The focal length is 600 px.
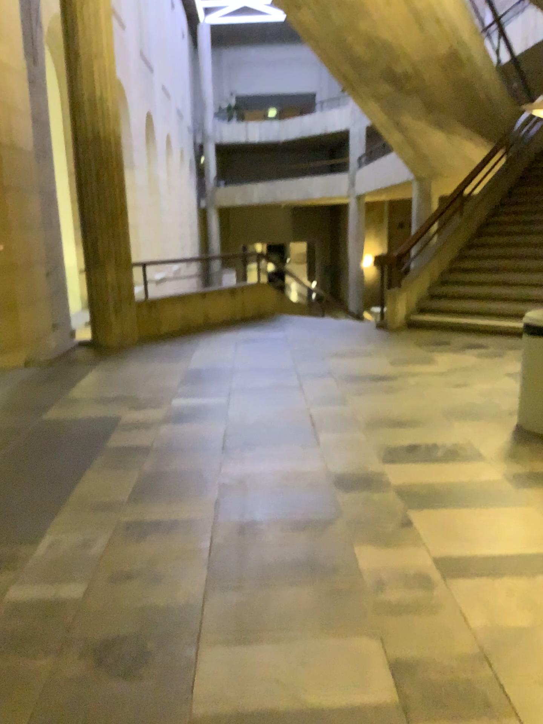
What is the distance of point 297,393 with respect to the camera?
4.89 metres

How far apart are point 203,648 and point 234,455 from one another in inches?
66.8

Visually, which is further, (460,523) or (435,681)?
(460,523)

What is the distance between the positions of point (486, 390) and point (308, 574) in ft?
9.89

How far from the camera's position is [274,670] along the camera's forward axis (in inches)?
73.3

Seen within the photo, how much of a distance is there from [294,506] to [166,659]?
1.15 meters

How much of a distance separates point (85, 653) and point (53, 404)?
3.05 meters

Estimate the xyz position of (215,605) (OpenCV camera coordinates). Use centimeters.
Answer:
(-20, 91, 219)

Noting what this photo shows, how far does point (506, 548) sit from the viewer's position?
2512 mm

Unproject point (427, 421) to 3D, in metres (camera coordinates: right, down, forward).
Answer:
(1.09, 0.47, 4.17)

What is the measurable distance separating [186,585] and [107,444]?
5.73 feet

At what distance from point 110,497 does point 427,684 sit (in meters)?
1.86

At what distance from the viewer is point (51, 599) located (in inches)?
88.5

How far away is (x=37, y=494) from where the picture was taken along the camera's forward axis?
3.16 metres

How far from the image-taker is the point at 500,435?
12.6 ft

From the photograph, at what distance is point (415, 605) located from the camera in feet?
7.08

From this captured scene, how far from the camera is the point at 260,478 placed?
10.8 feet

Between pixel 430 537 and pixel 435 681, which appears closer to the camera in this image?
pixel 435 681

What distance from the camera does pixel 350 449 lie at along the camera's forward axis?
3684 mm

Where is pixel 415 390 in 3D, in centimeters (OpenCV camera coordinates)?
(119, 30, 493)
